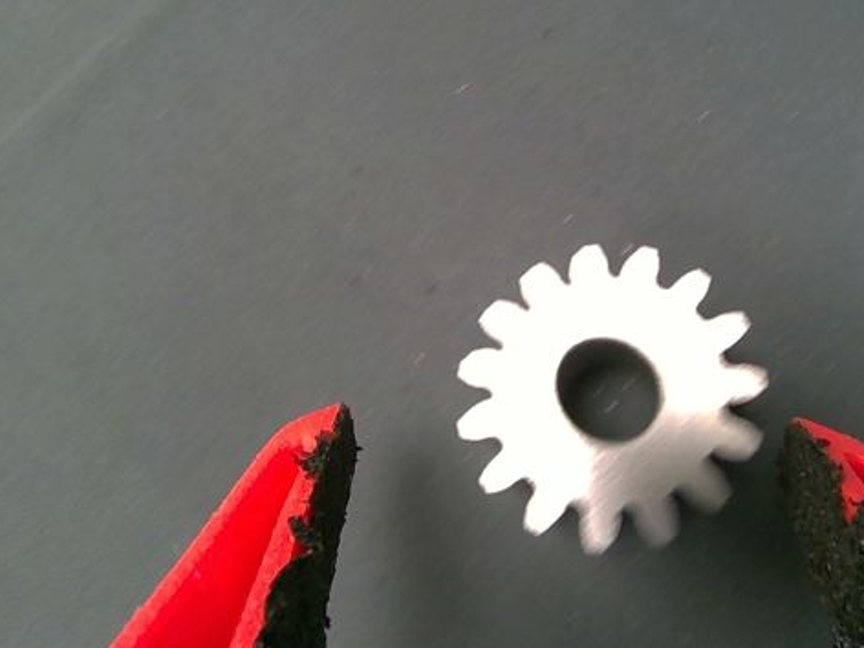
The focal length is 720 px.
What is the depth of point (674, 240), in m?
0.129
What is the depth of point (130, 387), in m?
0.135
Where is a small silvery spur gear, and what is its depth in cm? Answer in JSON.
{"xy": [586, 473], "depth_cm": 9.5}
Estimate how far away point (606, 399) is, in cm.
11.8
